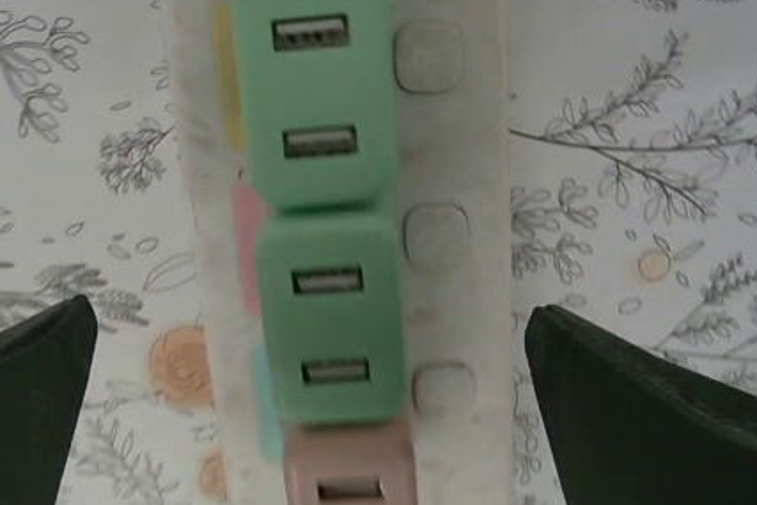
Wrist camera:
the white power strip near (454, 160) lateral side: Right
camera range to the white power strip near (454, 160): 6.5in
